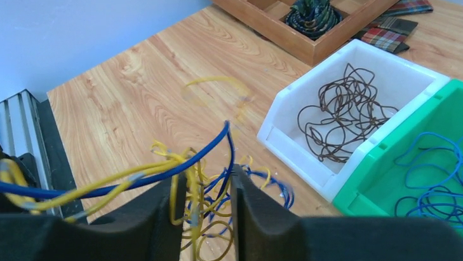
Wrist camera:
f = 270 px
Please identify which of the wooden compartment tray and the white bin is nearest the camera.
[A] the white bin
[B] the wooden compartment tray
[A]

